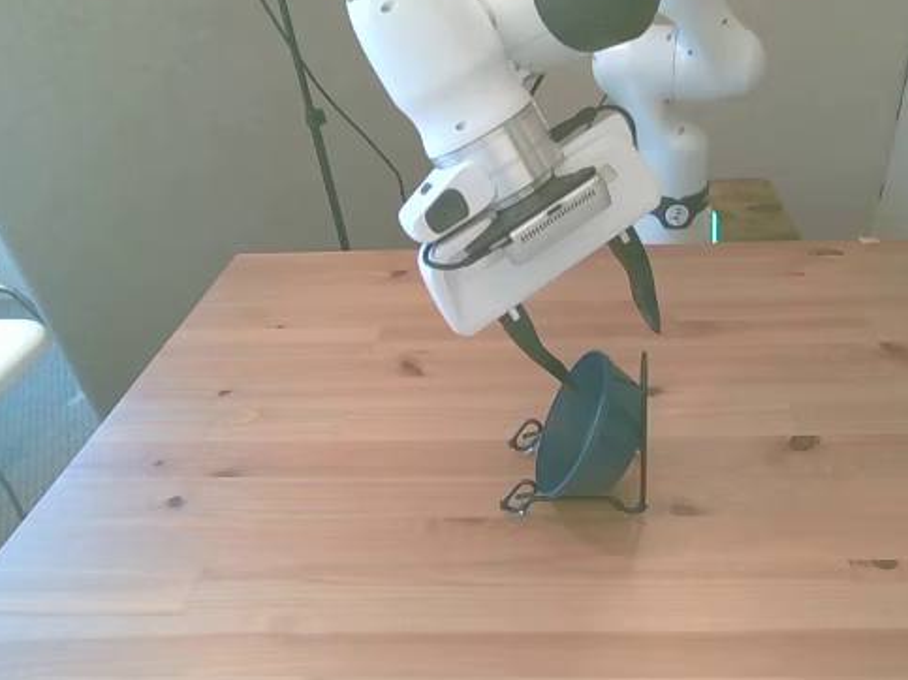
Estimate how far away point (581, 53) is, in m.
0.529
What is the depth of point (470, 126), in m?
0.499
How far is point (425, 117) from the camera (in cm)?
50.5
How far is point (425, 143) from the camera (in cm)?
52.3
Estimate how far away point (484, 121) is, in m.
0.499
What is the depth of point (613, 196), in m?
0.573
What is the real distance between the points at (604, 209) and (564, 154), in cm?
5.3
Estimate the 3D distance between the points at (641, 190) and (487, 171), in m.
0.134
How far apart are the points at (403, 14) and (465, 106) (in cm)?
6.8
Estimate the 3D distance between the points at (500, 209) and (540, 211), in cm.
3.1
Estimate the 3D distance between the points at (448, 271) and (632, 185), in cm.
15.9
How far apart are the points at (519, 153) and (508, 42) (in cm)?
8.5
